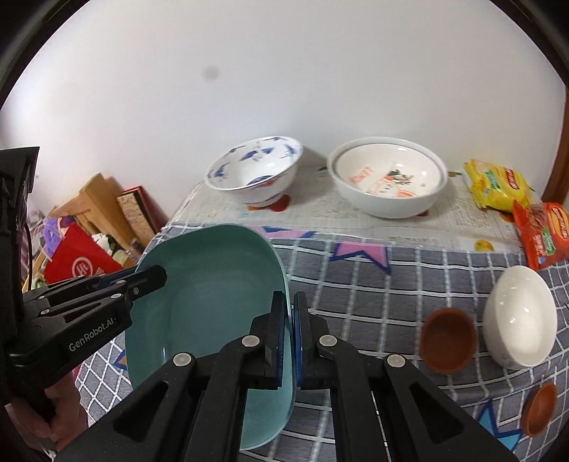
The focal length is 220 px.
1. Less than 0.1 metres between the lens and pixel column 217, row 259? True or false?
False
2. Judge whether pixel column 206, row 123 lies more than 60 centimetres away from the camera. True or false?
False
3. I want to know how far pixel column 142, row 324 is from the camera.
Approx. 13.7 centimetres
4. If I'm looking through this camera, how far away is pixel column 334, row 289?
Approx. 26.0 centimetres
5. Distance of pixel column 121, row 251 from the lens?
Approx. 79.6 centimetres
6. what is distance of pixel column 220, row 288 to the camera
Approx. 14.5 centimetres
